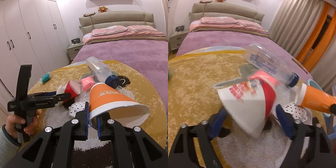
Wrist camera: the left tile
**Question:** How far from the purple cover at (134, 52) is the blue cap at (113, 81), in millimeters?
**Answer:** roughly 831 mm

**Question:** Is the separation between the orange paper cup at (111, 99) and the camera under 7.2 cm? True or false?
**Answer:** False

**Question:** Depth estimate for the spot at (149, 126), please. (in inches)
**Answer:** The camera is 5.0 in from the spot at (149, 126).

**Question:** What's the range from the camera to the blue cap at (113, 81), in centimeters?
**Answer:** It's about 21.5 cm away.

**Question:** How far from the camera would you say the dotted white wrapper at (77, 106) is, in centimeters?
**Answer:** Close to 21.4 cm.

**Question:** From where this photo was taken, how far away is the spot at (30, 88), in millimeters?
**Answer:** 1071 mm or so.

